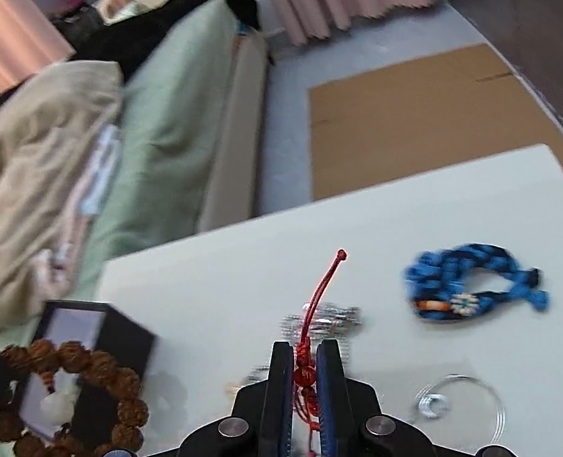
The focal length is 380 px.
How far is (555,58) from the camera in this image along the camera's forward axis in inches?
26.17

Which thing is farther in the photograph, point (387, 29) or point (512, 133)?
point (387, 29)

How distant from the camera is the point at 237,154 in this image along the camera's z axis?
34.94 inches

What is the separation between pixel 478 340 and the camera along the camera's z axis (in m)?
0.189

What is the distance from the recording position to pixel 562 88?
0.684 meters

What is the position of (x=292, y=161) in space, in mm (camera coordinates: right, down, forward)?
(32, -200, 1108)

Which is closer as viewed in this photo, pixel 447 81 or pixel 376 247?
pixel 376 247

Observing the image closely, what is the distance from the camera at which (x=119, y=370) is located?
7.27 inches

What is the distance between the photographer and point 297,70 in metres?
1.466

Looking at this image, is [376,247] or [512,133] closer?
[376,247]

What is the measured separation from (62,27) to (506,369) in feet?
7.328

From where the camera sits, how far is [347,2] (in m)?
1.378

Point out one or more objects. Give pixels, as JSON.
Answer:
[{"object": "red cord bracelet", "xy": [309, 375]}]

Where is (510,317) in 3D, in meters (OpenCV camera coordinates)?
(0.133, 0.050, 0.186)

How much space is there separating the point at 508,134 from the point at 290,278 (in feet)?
2.736

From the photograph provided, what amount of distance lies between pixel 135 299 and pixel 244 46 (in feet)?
3.589

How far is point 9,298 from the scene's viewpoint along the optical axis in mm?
393

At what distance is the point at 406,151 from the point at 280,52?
38.54 inches
